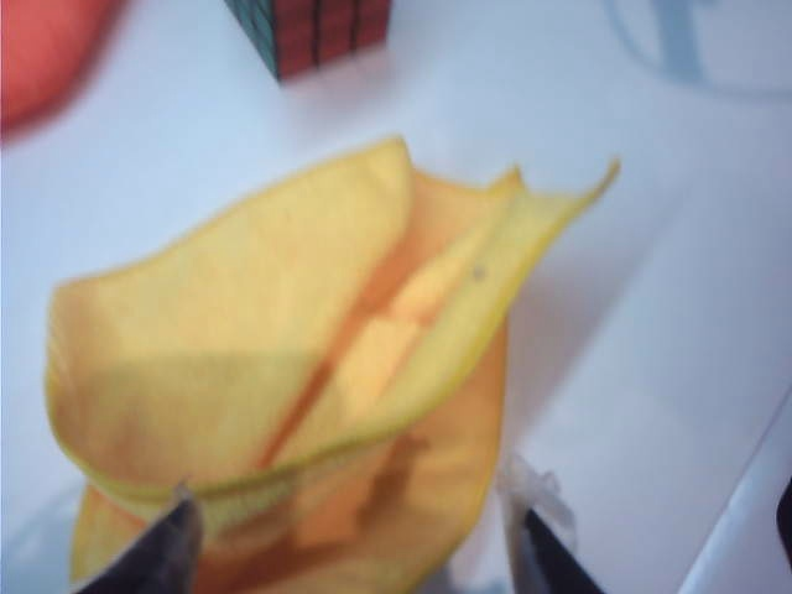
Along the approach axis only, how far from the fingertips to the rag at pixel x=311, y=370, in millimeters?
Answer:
83 mm.
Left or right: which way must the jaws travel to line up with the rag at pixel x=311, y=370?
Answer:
Left.
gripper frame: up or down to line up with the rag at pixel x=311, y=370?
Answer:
Down.
